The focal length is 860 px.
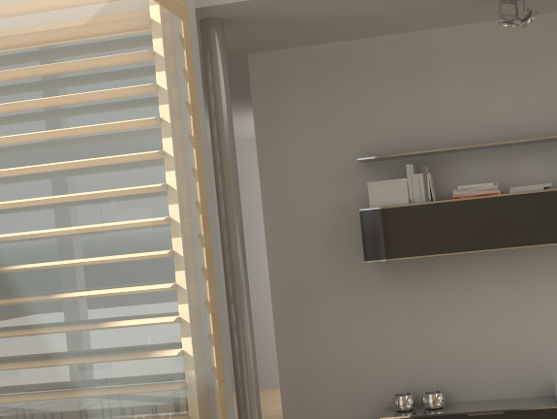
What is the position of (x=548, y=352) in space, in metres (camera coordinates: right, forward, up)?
(1.59, 4.92, -0.84)

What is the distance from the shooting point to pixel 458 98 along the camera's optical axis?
5.08 meters

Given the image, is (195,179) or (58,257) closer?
(58,257)

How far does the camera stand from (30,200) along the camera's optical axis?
261cm

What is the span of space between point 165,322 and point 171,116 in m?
0.93

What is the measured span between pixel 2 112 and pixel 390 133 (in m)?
3.04

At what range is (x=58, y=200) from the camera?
278cm

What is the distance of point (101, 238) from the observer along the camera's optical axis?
3.04m

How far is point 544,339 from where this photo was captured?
16.2 ft

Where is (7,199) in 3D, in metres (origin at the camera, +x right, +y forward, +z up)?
(-0.76, 2.49, 0.03)

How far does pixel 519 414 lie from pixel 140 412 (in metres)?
2.39

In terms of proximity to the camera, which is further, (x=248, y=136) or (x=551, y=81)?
(x=248, y=136)

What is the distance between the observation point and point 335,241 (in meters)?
5.24

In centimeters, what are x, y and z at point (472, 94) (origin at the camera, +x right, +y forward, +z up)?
(115, 506, 68)

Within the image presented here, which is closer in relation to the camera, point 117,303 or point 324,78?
point 117,303

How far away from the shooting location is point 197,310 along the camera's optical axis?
3.88 metres

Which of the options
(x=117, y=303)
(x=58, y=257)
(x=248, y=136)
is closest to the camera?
(x=58, y=257)

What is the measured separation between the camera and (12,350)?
2427 mm

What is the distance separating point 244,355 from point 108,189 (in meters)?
1.58

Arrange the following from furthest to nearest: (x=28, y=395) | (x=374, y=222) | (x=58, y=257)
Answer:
(x=374, y=222), (x=58, y=257), (x=28, y=395)

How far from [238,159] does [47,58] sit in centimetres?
656

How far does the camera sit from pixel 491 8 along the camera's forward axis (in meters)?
4.75

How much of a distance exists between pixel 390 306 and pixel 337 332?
1.20 feet
